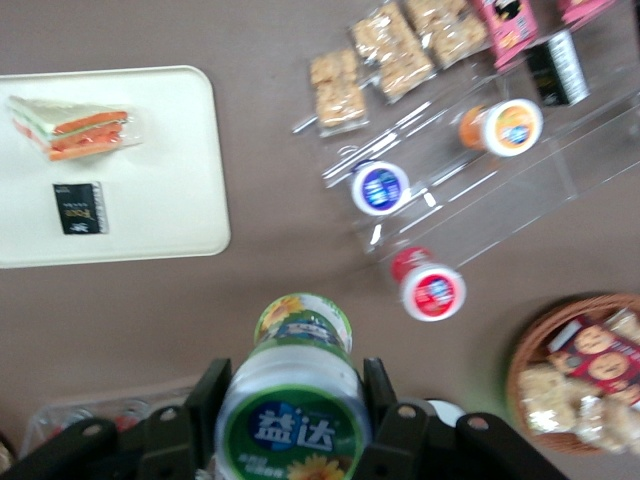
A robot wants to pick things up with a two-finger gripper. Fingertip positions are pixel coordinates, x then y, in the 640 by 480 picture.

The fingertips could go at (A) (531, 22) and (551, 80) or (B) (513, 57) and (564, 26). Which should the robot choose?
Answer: B

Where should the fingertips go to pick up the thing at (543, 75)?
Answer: [[536, 34], [559, 111]]

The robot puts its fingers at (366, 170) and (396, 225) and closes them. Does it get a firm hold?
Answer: No

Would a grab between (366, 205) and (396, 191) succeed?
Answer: No

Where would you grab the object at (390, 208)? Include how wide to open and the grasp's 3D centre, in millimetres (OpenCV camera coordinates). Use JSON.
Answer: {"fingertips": [[354, 212], [398, 157]], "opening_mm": 77, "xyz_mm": [57, -61, 428]}

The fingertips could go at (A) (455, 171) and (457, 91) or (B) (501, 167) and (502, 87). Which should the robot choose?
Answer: B

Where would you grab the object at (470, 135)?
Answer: [[496, 164], [502, 91]]

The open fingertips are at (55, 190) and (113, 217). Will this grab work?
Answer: Yes

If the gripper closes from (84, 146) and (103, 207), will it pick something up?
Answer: No

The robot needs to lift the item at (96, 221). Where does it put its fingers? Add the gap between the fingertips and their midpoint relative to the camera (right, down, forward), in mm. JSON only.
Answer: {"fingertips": [[70, 177], [91, 236]], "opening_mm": 89, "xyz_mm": [-356, -48, 559]}

